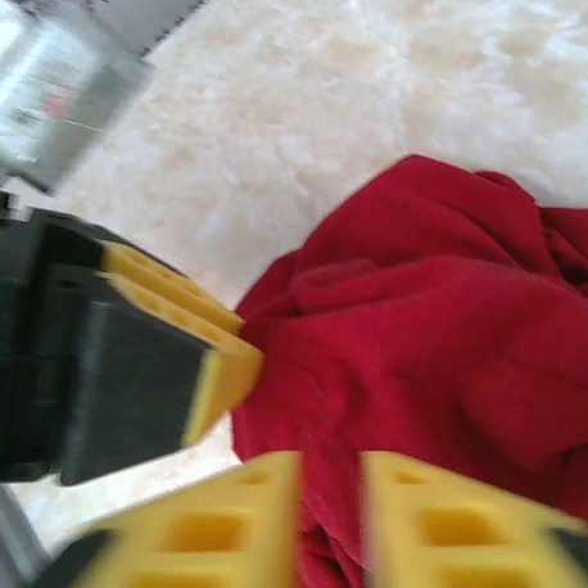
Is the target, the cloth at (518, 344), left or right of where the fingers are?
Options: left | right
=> right
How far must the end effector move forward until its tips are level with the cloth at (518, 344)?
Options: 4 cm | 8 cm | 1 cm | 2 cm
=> 8 cm
